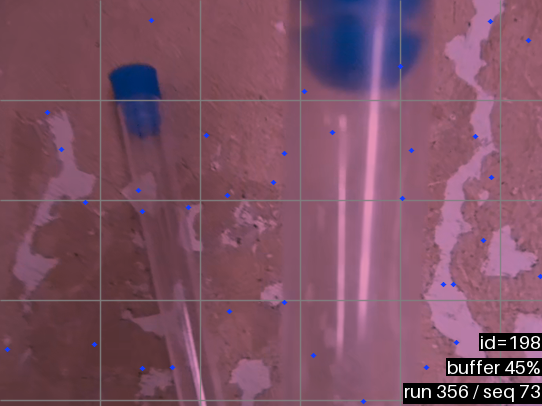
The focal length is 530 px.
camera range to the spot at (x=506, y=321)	6.3 inches
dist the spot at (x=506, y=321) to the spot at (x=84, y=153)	6.3 inches
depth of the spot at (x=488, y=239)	6.5 inches
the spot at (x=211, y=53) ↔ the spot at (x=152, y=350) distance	4.0 inches
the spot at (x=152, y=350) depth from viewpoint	7.4 inches
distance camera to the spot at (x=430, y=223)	6.7 inches
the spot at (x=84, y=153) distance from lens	8.2 inches
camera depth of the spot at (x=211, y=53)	8.0 inches
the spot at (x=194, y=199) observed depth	7.7 inches
